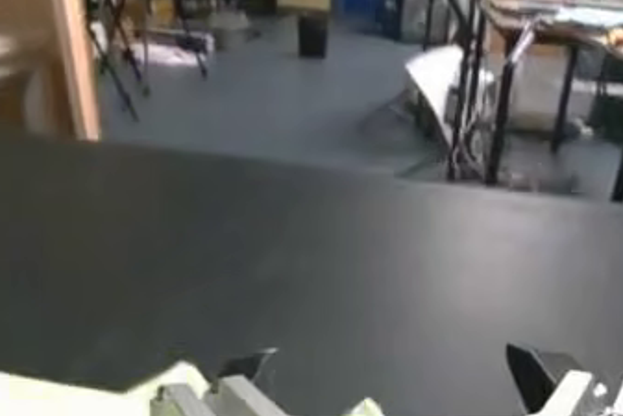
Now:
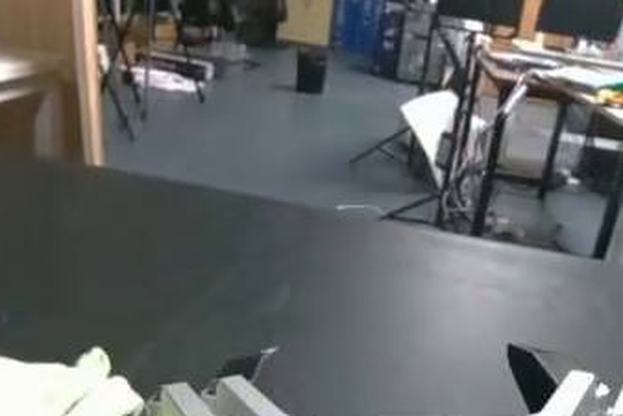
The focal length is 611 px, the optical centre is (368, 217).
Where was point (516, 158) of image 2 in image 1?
[526, 111]
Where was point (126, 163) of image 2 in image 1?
[126, 138]
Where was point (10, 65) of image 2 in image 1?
out of view
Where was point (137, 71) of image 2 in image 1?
[136, 47]
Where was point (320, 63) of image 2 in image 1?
[321, 27]
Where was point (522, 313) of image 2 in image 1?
[538, 267]
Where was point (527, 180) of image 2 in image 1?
[539, 132]
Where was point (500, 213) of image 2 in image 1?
[512, 168]
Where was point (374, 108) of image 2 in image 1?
[379, 69]
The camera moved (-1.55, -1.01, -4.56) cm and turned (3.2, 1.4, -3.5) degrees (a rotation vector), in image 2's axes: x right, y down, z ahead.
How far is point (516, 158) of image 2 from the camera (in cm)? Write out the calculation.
In image 1: (526, 111)
Lens distortion: small
Corrected for the turn = (526, 111) rotated by (-3.2, -1.4, 3.5) degrees = (514, 156)
Disparity in x = 514 - 516 = -2 px, too small to triangulate
Depth ≈ 386.6 cm
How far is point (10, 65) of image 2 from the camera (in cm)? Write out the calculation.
In image 1: out of view, so can't triangulate
Depth ≈ 111.3 cm
